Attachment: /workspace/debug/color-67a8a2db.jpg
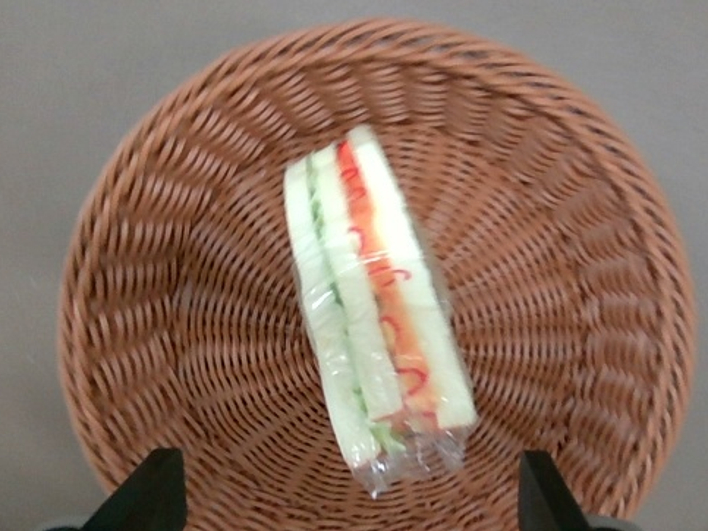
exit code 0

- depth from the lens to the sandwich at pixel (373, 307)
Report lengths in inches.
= 8.3
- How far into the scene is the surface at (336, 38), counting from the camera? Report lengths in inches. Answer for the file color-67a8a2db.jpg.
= 9.7
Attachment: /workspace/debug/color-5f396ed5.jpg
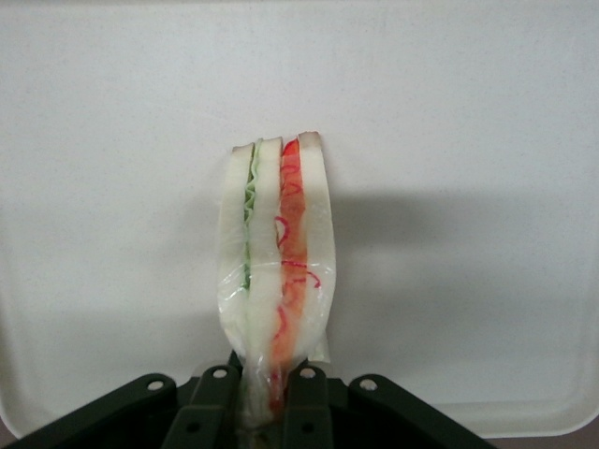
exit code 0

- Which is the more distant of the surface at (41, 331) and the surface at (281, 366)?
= surface at (41, 331)
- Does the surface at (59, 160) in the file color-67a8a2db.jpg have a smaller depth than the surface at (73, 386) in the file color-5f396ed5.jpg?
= no
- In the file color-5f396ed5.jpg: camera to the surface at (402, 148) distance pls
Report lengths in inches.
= 7.8
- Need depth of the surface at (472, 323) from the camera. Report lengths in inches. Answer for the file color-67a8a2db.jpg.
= 11.6
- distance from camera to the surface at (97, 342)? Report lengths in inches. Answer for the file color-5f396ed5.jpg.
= 8.8
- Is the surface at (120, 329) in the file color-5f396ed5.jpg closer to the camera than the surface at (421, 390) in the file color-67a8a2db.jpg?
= no
